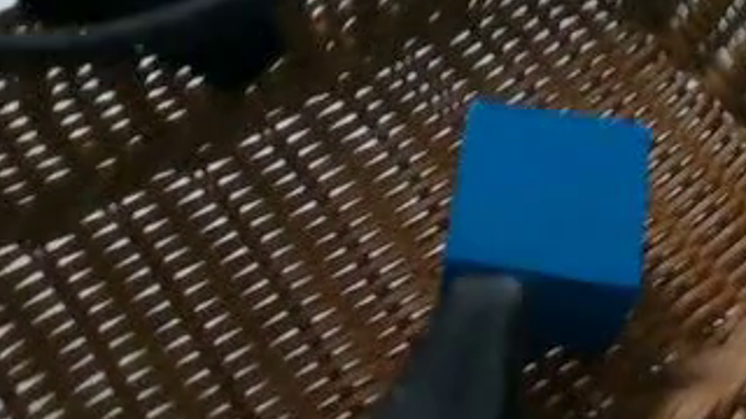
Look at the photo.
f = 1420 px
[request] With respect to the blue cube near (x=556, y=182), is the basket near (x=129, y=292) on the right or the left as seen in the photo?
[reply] Left
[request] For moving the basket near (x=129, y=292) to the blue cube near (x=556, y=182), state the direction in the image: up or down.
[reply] Up
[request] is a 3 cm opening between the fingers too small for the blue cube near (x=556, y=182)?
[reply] Yep
